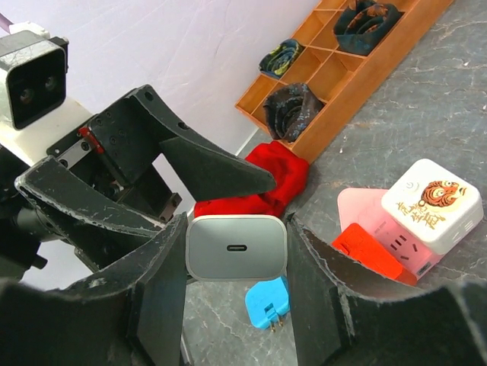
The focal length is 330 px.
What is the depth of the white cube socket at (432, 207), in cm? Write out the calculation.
Real size ≈ 5.7 cm
Edge pixels: (411, 233), (457, 177)
Size in the image = √((457 − 411)² + (233 − 177)²) = 72 px
Depth = focal length × real size ÷ size in the image = 330 × 5.7 ÷ 72 = 26.1 cm
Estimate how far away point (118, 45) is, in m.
0.595
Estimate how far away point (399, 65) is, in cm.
48.9
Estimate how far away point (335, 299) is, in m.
0.069
